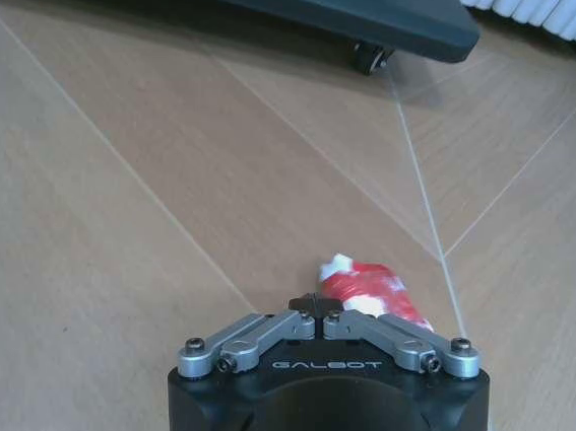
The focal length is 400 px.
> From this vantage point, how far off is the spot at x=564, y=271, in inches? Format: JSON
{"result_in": 14.0}
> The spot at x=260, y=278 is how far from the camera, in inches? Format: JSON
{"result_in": 10.2}
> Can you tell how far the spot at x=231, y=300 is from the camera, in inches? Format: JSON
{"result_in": 9.6}
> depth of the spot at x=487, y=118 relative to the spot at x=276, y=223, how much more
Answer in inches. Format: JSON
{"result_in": 8.1}
